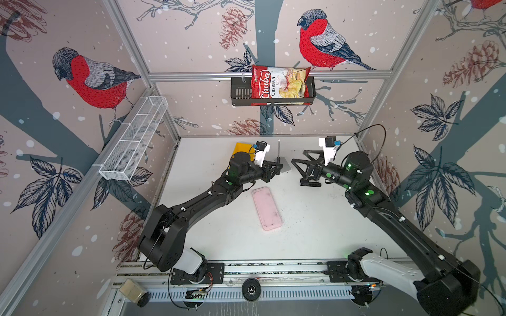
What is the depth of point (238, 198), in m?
0.654
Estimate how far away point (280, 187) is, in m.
0.990
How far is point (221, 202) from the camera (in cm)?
58.3
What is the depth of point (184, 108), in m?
1.119
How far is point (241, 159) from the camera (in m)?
0.630
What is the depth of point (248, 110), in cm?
114.2
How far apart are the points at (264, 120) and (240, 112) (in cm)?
16.2
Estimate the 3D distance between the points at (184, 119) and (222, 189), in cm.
74.7
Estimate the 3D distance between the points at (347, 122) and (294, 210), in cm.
67.4
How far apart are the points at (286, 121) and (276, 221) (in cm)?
62.2
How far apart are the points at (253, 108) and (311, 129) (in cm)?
41.4
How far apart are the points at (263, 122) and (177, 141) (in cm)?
58.1
